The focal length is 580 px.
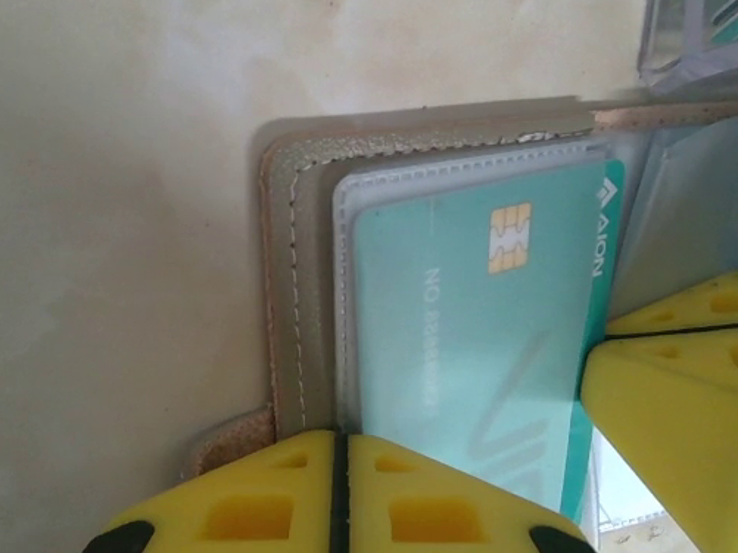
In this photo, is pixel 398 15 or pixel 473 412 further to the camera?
pixel 473 412

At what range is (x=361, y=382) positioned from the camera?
0.292 feet

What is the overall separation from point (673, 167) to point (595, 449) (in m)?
0.063

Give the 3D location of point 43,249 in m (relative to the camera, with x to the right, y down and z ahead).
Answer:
(-0.038, -0.003, 0.066)

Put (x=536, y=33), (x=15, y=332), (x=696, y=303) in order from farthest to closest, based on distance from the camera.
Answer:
(x=696, y=303), (x=536, y=33), (x=15, y=332)

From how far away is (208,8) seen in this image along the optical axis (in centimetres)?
6.5

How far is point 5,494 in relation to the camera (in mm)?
74

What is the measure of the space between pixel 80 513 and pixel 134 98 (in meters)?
0.058

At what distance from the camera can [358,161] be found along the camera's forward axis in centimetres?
8.2

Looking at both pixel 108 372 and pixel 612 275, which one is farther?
pixel 612 275

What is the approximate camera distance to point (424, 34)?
8.1 cm

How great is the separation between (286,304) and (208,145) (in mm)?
26

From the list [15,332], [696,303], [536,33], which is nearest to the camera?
[15,332]

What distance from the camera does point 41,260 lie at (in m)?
0.066

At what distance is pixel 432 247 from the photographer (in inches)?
3.43

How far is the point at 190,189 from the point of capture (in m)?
0.072

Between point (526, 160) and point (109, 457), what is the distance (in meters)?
0.076

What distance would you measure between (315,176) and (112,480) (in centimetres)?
5.2

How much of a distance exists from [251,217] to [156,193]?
0.013m

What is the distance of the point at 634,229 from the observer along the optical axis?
113mm

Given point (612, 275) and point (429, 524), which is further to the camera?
point (612, 275)

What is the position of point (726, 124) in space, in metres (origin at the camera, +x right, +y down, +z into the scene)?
(0.070, -0.030, 0.115)

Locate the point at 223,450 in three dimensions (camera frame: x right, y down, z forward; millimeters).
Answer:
(-22, 26, 88)
